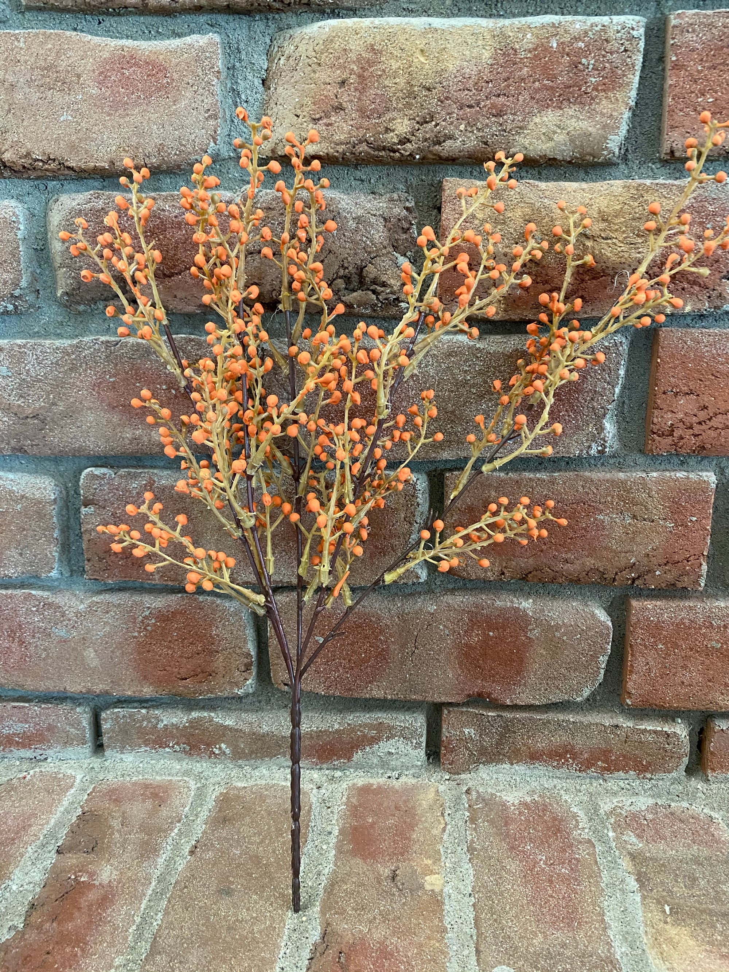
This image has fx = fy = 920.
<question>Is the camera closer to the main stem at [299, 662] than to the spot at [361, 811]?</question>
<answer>yes</answer>
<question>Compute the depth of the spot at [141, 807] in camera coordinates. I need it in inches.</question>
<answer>21.4</answer>
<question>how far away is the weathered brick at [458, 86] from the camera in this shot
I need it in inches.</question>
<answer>19.5</answer>
